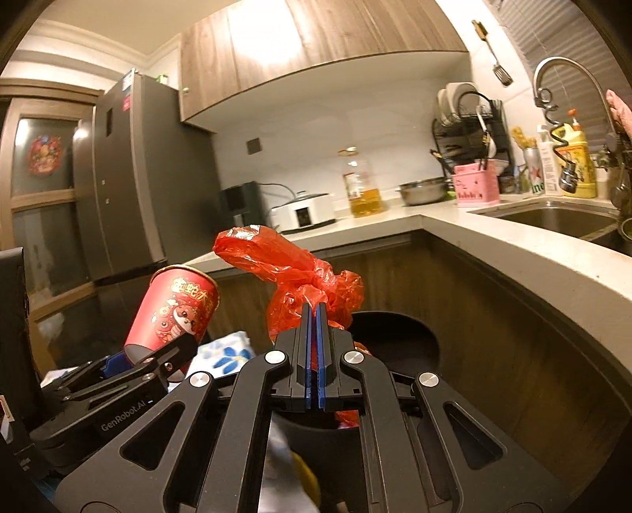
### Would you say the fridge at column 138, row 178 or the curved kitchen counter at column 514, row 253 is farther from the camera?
the fridge

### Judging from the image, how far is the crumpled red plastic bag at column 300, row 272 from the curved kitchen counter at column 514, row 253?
26.7 cm

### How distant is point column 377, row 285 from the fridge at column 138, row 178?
101.4 cm

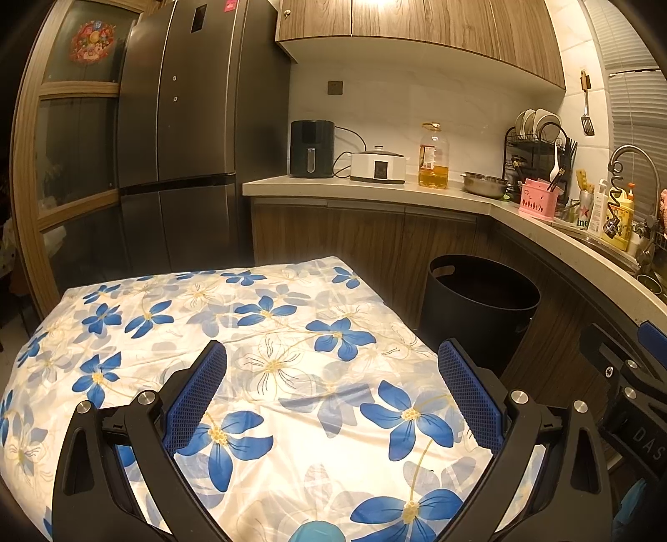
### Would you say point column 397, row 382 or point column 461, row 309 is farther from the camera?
point column 461, row 309

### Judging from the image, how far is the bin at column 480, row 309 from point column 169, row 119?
116.7 cm

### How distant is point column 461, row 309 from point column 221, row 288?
42.1 cm

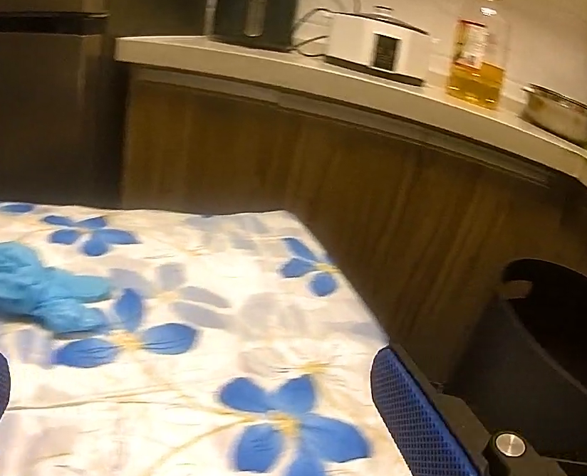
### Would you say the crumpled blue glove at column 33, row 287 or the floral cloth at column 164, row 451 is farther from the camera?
the crumpled blue glove

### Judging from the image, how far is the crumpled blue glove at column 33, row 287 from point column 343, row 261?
74.0 cm

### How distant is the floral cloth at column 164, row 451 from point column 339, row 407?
12.5 cm

